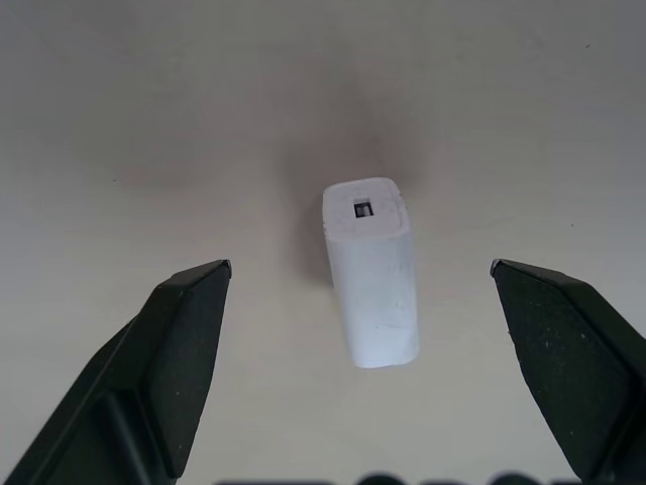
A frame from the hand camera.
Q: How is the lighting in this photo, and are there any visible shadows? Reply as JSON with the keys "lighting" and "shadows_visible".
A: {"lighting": "dim and soft", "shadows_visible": true}
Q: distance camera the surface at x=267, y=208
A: 0.123 m
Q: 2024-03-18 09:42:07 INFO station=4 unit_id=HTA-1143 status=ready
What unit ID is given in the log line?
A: The unit ID is HTA-1143.
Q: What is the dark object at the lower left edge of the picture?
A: It looks like one of the gripper's fingers.
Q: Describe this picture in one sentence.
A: A white, boxy object with a small port in one end sits on a plain pale surface between two dark gripper fingers.
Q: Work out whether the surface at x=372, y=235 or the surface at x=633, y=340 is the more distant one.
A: The surface at x=372, y=235
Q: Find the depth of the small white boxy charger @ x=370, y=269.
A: 0.100 m
